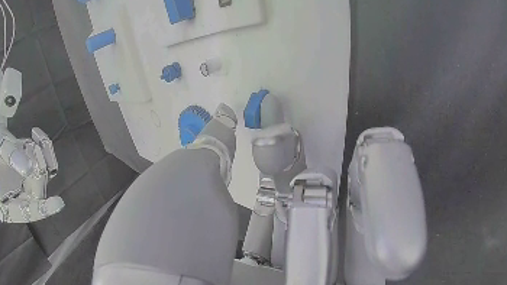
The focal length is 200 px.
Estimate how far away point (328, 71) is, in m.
0.109
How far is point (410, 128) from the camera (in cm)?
9.6
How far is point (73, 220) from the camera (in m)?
0.972
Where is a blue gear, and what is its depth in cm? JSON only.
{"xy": [193, 119], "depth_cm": 19.5}
